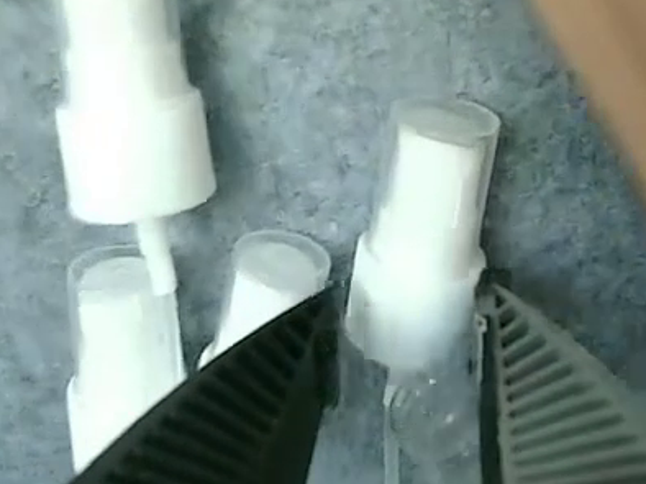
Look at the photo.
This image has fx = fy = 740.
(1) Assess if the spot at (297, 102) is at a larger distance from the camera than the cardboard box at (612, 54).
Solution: Yes.
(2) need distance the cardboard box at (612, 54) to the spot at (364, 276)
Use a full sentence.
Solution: The spot at (364, 276) lies at a distance from the cardboard box at (612, 54) of about 58 millimeters.
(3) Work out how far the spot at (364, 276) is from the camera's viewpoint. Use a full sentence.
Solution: Looking through the camera, the spot at (364, 276) is about 121 millimeters away.
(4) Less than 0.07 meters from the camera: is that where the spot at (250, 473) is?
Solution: No.
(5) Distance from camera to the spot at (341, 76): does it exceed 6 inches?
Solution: No.
